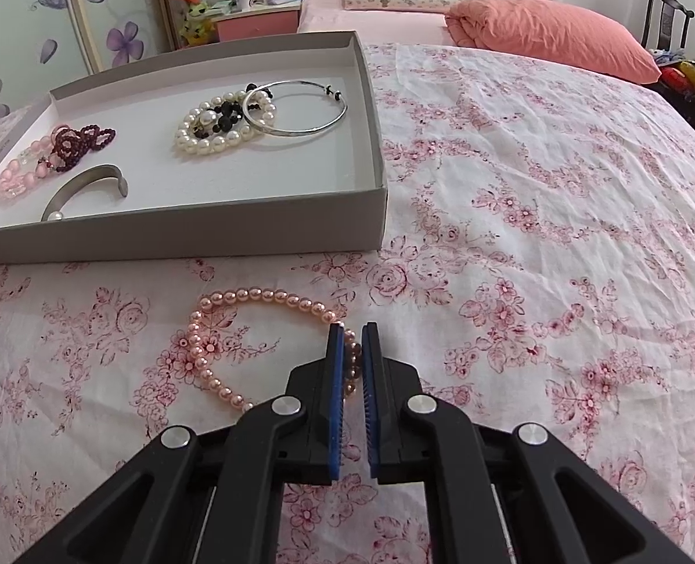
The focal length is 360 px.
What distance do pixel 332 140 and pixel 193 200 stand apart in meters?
0.09

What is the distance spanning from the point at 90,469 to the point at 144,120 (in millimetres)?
248

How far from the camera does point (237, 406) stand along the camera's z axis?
0.12 meters

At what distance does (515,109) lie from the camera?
9.05 inches

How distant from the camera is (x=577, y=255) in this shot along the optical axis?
0.15m

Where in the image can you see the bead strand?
[259,295]

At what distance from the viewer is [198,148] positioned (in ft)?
0.64

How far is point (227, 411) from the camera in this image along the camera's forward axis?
4.62 inches

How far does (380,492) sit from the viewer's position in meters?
0.10

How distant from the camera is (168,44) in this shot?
1.67 meters

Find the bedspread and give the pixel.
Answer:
[556, 217]

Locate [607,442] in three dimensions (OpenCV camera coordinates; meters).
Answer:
(0.099, 0.065, 0.101)

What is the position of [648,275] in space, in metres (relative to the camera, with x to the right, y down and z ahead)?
(0.161, 0.002, 0.142)

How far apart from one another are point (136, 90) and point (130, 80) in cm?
1.3

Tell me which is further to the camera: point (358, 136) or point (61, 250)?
point (358, 136)

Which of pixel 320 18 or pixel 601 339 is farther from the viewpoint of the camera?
pixel 320 18

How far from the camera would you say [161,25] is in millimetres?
1524

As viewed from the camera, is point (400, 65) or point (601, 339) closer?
point (601, 339)

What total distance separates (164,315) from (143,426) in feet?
0.16
